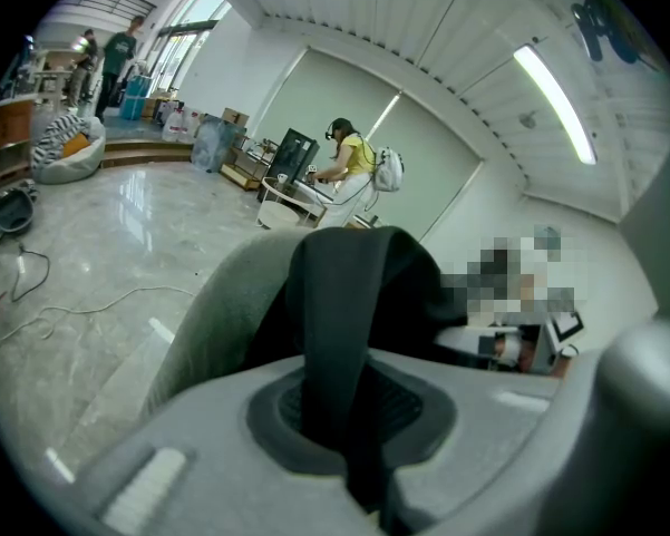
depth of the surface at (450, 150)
212.0 cm
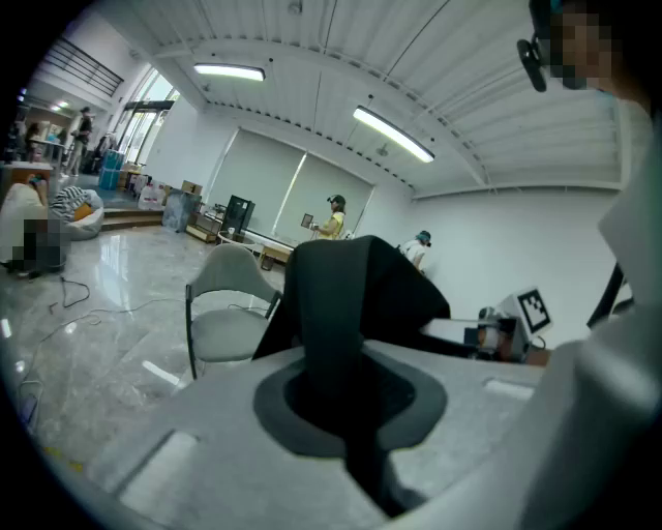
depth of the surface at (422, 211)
334.6 cm
